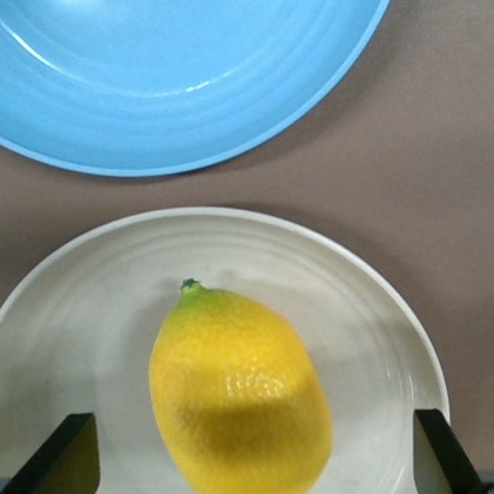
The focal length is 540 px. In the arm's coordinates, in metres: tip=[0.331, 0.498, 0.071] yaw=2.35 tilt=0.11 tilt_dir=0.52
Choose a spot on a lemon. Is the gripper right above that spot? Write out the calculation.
Lemon: pixel (238, 400)
Going straight down, the gripper lands at: (260, 400)
Offset right in the picture ≈ -0.006 m
Offset up in the picture ≈ 0.001 m
Picture right, in the arm's axes = (cos(yaw), sin(yaw)) = (cos(2.35), sin(2.35)) = (-0.703, 0.711)
Picture up, in the arm's axes = (-sin(yaw), cos(yaw)) = (-0.711, -0.703)
Move = offset right * picture right + offset up * picture up = -0.006 * (-0.703, 0.711) + 0.001 * (-0.711, -0.703) = (0.004, -0.005) m
New position = tip + move = (0.331, 0.498) + (0.004, -0.005) = (0.335, 0.493) m
Length of the move = sqrt(0.004^2 + (-0.005)^2) = 0.006 m
Lined up (within 0.02 m)? 0.006 < 0.02, so yes
